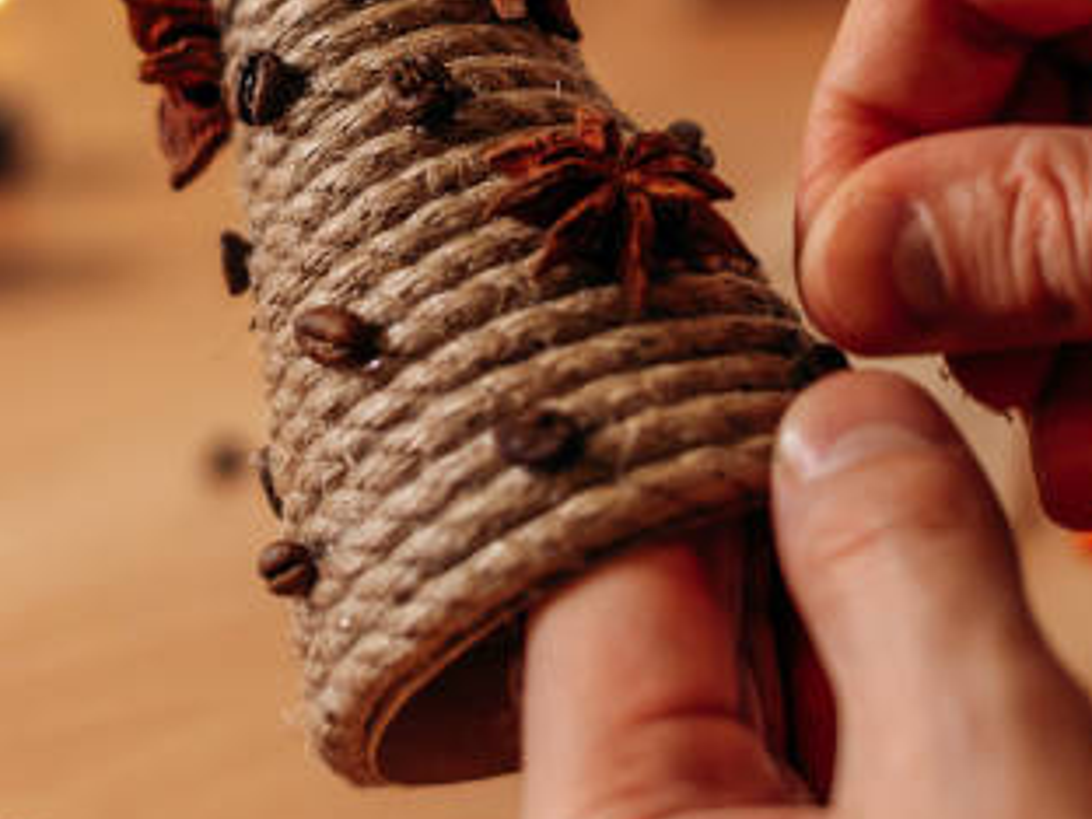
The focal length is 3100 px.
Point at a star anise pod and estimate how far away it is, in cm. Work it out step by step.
Position in the image: (614, 201)
Edges: (488, 155), (750, 253)
Size in pixels = sqrt((750 - 488)^2 + (253 - 155)^2) = 280 px
Actual size: about 3.2 cm
Depth = focal length * actual size / size in pixels = 3100 * 3.2 / 280 = 35.4 cm
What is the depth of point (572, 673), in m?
0.338
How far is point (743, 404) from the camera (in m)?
0.346
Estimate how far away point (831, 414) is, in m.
0.336
